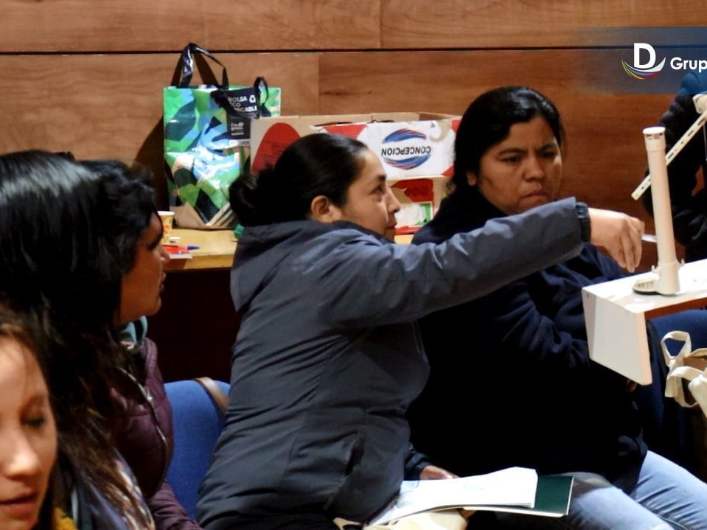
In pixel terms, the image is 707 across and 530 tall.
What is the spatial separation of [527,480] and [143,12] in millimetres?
3213

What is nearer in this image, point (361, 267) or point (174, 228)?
point (361, 267)

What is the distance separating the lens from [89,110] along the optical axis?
6.63m

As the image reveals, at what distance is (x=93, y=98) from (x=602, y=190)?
6.85 ft

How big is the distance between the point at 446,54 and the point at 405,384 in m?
3.66

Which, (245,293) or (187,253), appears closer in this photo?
(245,293)

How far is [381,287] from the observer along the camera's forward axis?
3550 millimetres

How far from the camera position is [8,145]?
650 cm

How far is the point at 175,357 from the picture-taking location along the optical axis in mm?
7271

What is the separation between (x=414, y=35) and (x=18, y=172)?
462 cm

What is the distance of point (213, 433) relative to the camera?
416cm

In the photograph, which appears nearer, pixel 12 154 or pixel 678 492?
pixel 12 154

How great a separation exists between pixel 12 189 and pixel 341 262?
1.03 m

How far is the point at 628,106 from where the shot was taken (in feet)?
25.6

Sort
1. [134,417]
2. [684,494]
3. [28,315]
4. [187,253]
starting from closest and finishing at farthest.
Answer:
1. [28,315]
2. [134,417]
3. [684,494]
4. [187,253]

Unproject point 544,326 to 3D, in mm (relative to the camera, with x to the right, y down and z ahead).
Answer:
(371, 119, 4249)

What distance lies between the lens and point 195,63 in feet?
22.4

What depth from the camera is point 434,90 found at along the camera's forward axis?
7344 mm

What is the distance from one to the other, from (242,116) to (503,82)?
4.77 ft

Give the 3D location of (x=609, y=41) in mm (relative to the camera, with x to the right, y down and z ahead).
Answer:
(912, -796, 7792)

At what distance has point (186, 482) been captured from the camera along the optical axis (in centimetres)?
407

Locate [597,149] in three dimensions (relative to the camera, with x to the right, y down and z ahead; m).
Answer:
(0.87, -0.41, 7.80)

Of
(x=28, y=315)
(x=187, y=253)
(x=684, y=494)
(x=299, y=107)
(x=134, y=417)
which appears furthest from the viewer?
(x=299, y=107)
